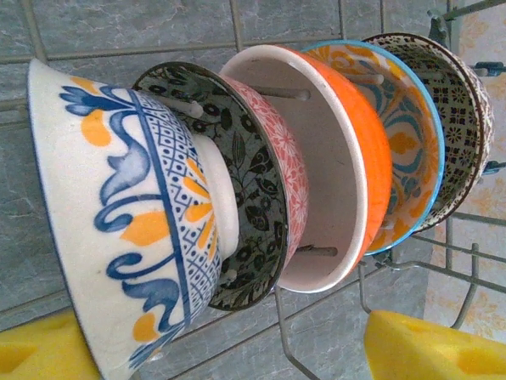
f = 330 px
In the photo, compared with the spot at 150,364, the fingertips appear higher.
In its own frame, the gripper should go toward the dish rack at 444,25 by 0.143m right and 0.082m up.
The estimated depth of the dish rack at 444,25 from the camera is 0.228m.
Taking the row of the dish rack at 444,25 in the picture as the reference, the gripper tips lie below it.
